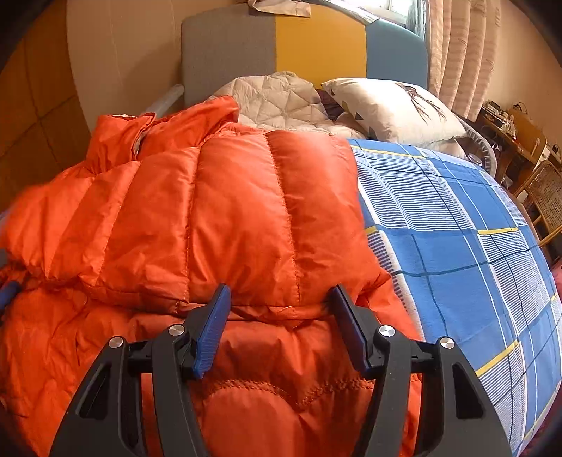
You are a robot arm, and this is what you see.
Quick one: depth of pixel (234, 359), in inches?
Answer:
3.7
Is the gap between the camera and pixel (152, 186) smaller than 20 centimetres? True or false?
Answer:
True.
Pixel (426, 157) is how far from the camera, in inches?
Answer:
12.0
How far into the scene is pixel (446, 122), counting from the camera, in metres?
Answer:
0.532
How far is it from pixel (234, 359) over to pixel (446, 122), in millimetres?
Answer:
867
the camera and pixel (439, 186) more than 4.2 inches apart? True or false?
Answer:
True.
